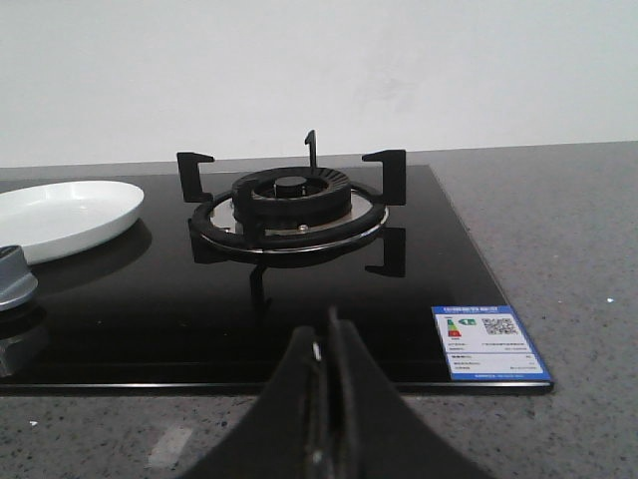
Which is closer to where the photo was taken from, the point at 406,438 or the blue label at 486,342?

point at 406,438

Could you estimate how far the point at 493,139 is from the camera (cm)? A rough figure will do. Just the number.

67

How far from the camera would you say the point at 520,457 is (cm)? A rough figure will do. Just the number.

19

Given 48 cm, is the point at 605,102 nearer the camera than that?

no

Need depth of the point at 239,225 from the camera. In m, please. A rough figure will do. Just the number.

0.42

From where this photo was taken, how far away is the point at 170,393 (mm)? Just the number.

235

